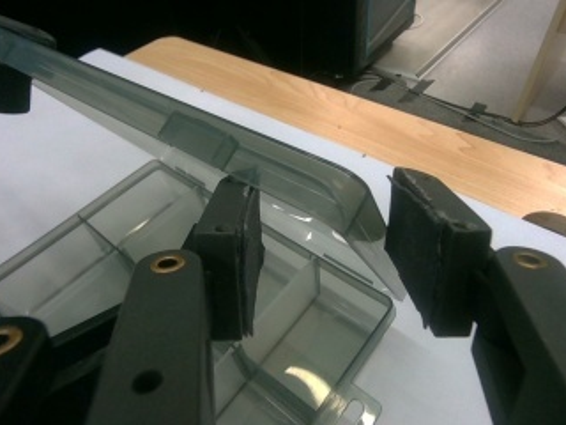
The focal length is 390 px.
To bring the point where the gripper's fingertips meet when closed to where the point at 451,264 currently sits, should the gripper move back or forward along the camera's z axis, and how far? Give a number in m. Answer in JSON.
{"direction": "back", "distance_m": 0.037}

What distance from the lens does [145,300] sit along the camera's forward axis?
0.206ft

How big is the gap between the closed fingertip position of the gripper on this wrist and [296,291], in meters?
0.11

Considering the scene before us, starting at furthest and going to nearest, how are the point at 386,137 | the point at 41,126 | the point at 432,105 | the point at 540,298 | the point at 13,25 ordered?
the point at 432,105, the point at 41,126, the point at 386,137, the point at 13,25, the point at 540,298

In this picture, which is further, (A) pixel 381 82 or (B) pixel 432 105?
(A) pixel 381 82

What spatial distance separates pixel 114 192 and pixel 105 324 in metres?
0.22

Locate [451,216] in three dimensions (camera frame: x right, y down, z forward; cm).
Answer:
(3.4, 0.1, 7.6)

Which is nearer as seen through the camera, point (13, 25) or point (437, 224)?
point (437, 224)

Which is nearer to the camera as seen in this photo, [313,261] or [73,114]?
[313,261]

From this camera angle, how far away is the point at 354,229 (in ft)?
0.29

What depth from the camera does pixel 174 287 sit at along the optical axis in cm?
6.5

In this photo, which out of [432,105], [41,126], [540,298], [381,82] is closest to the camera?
[540,298]

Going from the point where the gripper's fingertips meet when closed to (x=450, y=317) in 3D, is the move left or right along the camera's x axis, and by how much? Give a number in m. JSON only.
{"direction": "right", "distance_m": 0.022}

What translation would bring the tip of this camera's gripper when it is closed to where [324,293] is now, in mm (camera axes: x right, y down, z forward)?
(13, 44, 130)

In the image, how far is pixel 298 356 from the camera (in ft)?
0.71

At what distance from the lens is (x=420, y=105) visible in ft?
5.04

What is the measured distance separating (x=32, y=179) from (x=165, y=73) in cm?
22.2

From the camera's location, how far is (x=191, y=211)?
0.865 ft

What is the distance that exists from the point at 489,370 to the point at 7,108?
20.3cm

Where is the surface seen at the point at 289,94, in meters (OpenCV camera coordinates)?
(0.008, -0.134, 0.438)

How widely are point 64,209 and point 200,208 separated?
13.2 cm

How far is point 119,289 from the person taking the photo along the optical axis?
243 mm

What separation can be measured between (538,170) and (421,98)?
1.37m

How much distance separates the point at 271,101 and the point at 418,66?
151.8 cm

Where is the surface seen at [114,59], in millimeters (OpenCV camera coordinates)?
(-212, -193, 491)

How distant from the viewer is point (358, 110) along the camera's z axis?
0.41 m

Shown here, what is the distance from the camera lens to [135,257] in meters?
0.24
